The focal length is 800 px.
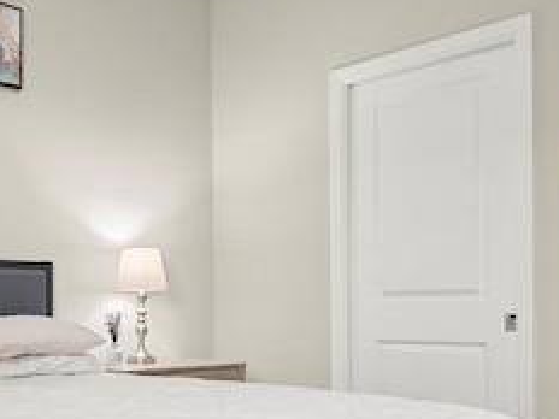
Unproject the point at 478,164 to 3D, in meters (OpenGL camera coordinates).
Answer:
(0.76, 0.16, -3.50)

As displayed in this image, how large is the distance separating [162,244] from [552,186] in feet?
5.68

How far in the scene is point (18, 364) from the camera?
2525 millimetres

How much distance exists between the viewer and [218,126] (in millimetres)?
4306

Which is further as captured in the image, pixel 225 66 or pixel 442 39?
pixel 225 66

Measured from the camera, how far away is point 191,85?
425 centimetres

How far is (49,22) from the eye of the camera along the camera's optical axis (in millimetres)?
3533

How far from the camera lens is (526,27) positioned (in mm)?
3364

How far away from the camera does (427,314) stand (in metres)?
3.57

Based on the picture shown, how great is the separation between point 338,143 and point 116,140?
1.02 m

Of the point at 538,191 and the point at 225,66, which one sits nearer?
the point at 538,191

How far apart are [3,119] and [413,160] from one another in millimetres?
1766

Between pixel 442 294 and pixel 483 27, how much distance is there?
3.51 ft

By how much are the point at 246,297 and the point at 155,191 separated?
0.72 meters

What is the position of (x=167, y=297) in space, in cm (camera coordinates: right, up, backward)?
(-57, -44, -397)

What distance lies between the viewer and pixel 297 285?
392cm

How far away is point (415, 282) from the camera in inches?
142

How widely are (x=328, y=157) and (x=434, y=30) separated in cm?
68

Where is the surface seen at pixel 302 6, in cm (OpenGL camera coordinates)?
(7, 96, -403)

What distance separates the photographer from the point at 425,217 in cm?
362
